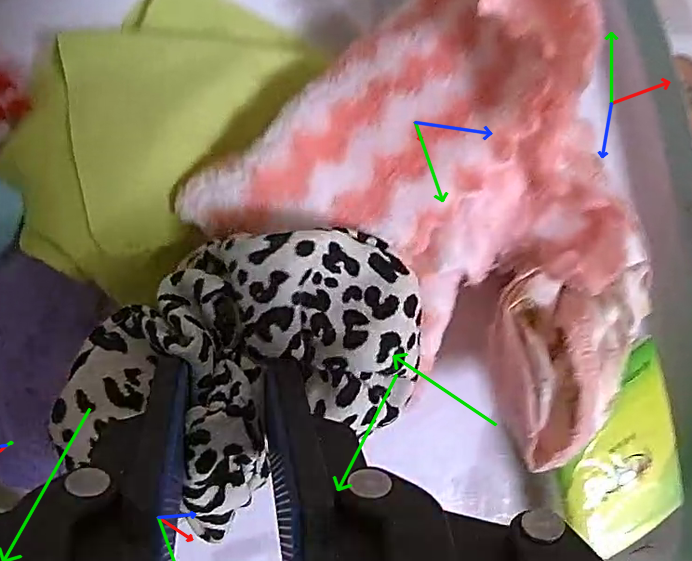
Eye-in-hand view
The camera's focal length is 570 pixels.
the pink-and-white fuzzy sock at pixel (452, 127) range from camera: 127 millimetres.
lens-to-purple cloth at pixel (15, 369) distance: 124 millimetres.
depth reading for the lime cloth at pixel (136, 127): 132 millimetres.
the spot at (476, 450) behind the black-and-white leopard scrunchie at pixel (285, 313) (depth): 56 millimetres.
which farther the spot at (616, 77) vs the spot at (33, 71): The spot at (616, 77).
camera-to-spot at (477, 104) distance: 128 millimetres.
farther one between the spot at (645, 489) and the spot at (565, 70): The spot at (645, 489).
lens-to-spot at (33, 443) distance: 125 millimetres.
